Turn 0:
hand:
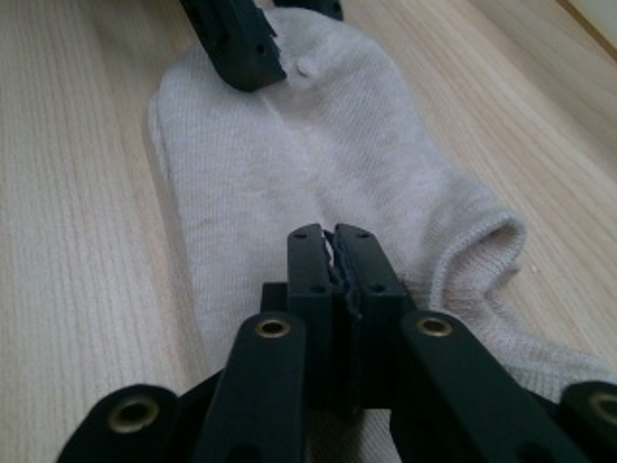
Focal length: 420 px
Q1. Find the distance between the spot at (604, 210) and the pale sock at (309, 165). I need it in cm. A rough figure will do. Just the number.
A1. 10

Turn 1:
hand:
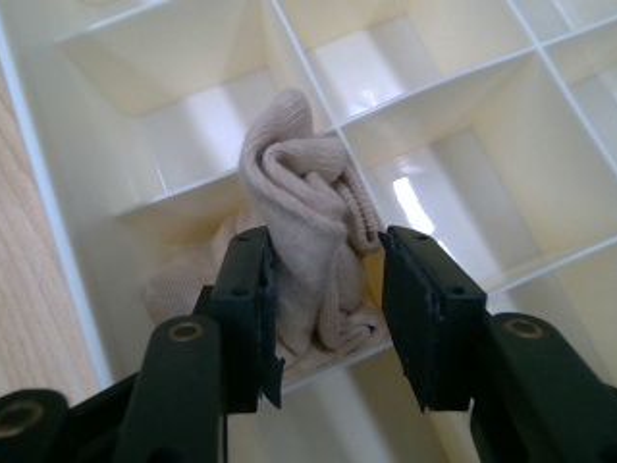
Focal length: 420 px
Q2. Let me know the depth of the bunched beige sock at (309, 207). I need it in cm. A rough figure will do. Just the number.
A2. 8

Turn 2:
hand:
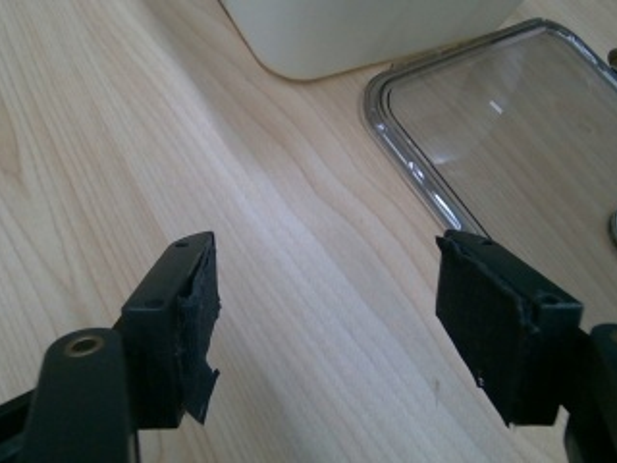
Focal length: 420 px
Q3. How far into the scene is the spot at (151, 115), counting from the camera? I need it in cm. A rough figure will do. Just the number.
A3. 19

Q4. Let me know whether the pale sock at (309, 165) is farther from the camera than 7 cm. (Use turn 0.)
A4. yes

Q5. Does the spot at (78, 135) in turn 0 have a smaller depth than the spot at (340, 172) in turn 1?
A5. no

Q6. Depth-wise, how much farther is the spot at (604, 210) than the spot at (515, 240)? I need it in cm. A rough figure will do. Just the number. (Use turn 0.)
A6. 4

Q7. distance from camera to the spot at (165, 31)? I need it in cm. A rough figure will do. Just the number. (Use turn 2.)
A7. 21

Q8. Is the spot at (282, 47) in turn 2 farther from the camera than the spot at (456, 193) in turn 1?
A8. yes

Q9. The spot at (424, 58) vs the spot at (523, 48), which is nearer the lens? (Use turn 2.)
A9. spot at (424, 58)

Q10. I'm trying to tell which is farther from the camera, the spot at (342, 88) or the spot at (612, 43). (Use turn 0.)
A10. spot at (612, 43)

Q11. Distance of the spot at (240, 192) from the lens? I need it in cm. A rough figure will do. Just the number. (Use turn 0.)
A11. 11

